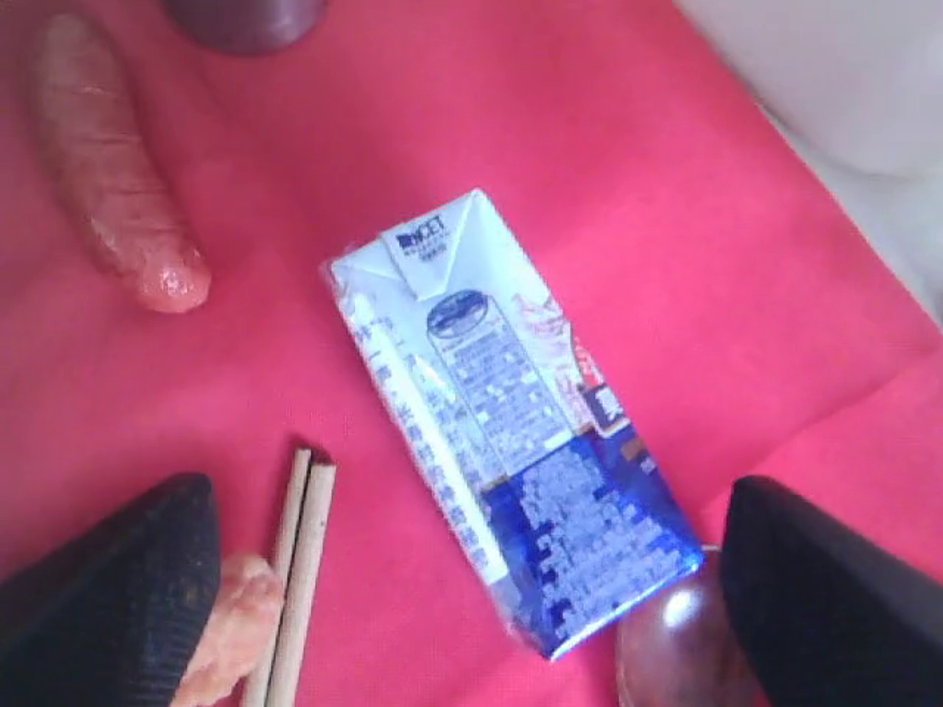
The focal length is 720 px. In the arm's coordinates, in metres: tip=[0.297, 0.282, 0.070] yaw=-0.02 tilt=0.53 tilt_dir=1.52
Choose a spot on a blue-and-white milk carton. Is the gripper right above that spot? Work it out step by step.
Blue-and-white milk carton: at (501, 414)
Spot straight below the gripper: (468, 510)
Error right in the image ≈ 0.007 m
Error up in the image ≈ 0.021 m
Image right, in the arm's axes = (cos(yaw), sin(yaw)) = (cos(-0.02), sin(-0.02)) = (1.000, -0.020)
Image up, in the arm's axes = (-sin(yaw), cos(yaw)) = (0.020, 1.000)
Move = error right × image right + error up × image up = 0.007 × (1.000, -0.020) + 0.021 × (0.020, 1.000) = (0.007, 0.021) m
Goal = tip + move = (0.297, 0.282) + (0.007, 0.021) = (0.304, 0.303) m
Length of the move = √(0.007² + 0.021²) = 0.022 m
Lined up (within 0.02 m)? 0.022 ≥ 0.02, so no
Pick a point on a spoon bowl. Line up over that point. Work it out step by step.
Spoon bowl: at (685, 654)
Spot straight below the gripper: (468, 510)
Error right in the image ≈ 0.059 m
Error up in the image ≈ -0.038 m
Image right, in the arm's axes = (cos(yaw), sin(yaw)) = (cos(-0.02), sin(-0.02)) = (1.000, -0.020)
Image up, in the arm's axes = (-sin(yaw), cos(yaw)) = (0.020, 1.000)
Move = error right × image right + error up × image up = 0.059 × (1.000, -0.020) + (-0.038) × (0.020, 1.000) = (0.058, -0.039) m
Goal = tip + move = (0.297, 0.282) + (0.058, -0.039) = (0.355, 0.243) m
Length of the move = √(0.058² + (-0.039)²) = 0.070 m
Lined up to begin with (within 0.02 m)? 0.070 ≥ 0.02, so no
